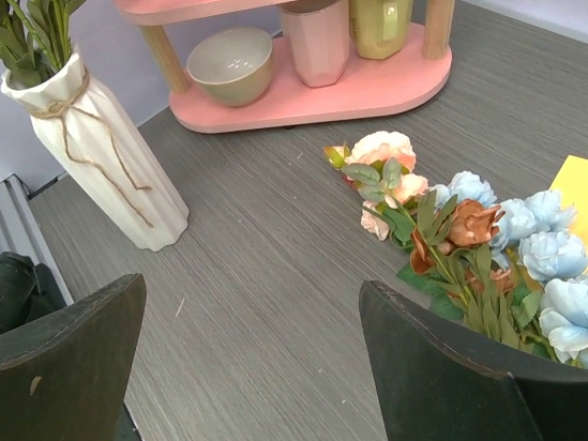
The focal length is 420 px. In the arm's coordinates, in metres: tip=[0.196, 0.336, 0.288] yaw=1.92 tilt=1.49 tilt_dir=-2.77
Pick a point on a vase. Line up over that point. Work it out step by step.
Vase: pixel (83, 125)
Where the gripper would land: (329, 434)
Error right in the picture ≈ -0.170 m
Error up in the picture ≈ 0.214 m
Picture right, in the arm's axes = (cos(yaw), sin(yaw)) = (cos(1.92), sin(1.92)) = (-0.342, 0.940)
Picture up, in the arm's axes = (-sin(yaw), cos(yaw)) = (-0.940, -0.342)
Move = error right × picture right + error up × picture up = -0.170 × (-0.342, 0.940) + 0.214 × (-0.940, -0.342) = (-0.143, -0.233) m
New position = tip + move = (0.196, 0.336) + (-0.143, -0.233) = (0.053, 0.103) m
Length of the move = √((-0.143)² + (-0.233)²) = 0.273 m
Lined up before the move (within 0.02 m)? 0.273 ≥ 0.02, so no
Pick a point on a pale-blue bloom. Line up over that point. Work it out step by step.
Pale-blue bloom: pixel (552, 256)
Where the gripper would land: (329, 434)
Error right in the picture ≈ 0.192 m
Error up in the picture ≈ 0.109 m
Picture right, in the arm's axes = (cos(yaw), sin(yaw)) = (cos(1.92), sin(1.92)) = (-0.342, 0.940)
Picture up, in the arm's axes = (-sin(yaw), cos(yaw)) = (-0.940, -0.342)
Move = error right × picture right + error up × picture up = 0.192 × (-0.342, 0.940) + 0.109 × (-0.940, -0.342) = (-0.168, 0.143) m
New position = tip + move = (0.196, 0.336) + (-0.168, 0.143) = (0.028, 0.479) m
Length of the move = √((-0.168)² + 0.143²) = 0.221 m
Lined up before the move (within 0.02 m)? 0.221 ≥ 0.02, so no
